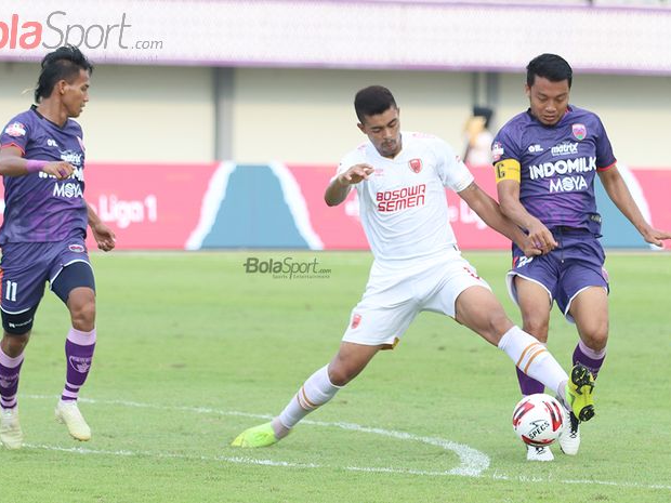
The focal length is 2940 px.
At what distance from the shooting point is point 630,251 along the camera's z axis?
5415 centimetres

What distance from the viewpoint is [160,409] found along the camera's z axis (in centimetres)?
2032

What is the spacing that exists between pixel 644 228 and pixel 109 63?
5572 cm

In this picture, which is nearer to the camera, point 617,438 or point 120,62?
point 617,438

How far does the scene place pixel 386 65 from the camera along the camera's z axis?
245 ft

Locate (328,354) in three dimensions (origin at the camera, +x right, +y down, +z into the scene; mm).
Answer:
(-64, 933, 26688)

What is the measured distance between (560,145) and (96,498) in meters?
4.57

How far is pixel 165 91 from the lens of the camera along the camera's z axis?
2910 inches

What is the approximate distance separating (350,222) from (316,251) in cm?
76

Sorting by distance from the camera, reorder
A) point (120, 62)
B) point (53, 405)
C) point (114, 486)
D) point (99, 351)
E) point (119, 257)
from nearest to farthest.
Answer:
point (114, 486) → point (53, 405) → point (99, 351) → point (119, 257) → point (120, 62)

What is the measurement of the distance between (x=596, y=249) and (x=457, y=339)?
40.5 feet

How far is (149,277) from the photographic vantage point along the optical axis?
42.1 m

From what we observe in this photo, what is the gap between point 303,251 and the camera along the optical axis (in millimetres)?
49560

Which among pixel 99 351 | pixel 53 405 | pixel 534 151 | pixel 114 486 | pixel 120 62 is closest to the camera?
pixel 114 486

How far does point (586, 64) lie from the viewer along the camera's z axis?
7578 centimetres

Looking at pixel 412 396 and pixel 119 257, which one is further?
pixel 119 257

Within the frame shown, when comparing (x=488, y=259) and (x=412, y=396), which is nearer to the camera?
(x=412, y=396)

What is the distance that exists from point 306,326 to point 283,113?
44829mm

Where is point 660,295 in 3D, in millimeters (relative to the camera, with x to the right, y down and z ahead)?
(4256, 581, 38491)

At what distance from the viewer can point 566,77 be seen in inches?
666

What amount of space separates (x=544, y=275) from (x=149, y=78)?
56920 millimetres

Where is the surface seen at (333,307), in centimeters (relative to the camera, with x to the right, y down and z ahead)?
(-2, 67, 3491)

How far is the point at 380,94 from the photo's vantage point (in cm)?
1602
